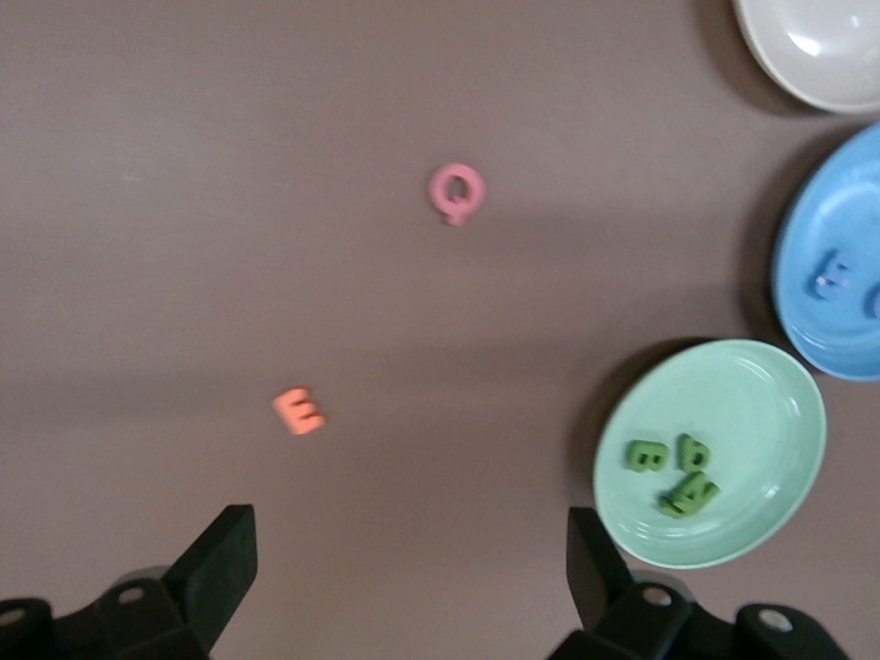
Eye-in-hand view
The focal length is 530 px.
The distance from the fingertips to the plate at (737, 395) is 36 cm.
